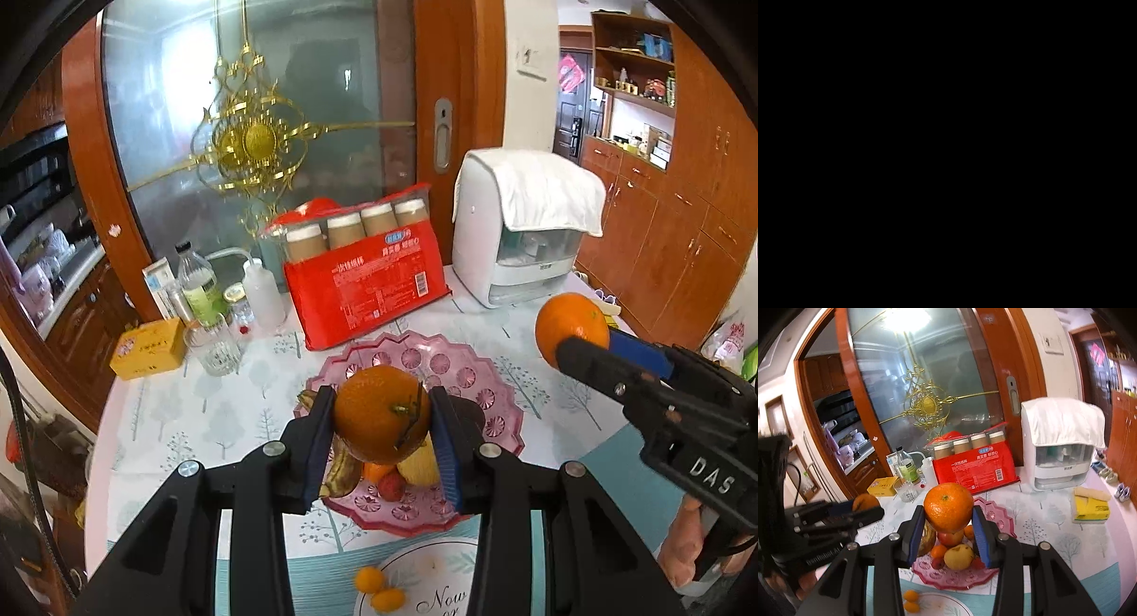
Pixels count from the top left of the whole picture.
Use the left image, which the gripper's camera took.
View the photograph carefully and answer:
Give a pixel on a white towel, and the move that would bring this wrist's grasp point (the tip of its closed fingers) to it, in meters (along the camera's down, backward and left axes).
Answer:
[544,190], offset (-0.250, -0.253, -0.274)

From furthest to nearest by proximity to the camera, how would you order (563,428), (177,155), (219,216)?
(219,216) → (177,155) → (563,428)

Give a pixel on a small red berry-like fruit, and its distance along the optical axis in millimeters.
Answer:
(392, 486), 281 millimeters

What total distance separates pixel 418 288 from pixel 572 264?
349 mm

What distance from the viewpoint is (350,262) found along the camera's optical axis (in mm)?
440

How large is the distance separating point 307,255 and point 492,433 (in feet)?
1.17

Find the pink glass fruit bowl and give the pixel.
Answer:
(456, 365)

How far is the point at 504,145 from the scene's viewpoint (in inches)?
19.56

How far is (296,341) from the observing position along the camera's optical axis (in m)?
0.51

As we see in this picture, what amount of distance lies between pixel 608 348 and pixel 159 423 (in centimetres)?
59.0

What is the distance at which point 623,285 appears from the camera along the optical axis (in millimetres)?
1434

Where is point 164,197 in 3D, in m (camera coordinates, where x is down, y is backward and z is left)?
(-0.250, -0.432, 0.429)

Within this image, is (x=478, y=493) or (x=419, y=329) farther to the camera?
(x=419, y=329)

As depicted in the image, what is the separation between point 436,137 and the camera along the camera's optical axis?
0.48 meters

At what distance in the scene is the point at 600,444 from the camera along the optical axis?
0.32 meters

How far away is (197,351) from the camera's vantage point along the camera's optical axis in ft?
1.36

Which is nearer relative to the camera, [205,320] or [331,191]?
[205,320]

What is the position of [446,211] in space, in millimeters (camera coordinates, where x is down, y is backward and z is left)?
(-242, -591, -149)

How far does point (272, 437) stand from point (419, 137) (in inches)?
22.98

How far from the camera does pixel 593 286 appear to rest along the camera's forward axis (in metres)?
1.74
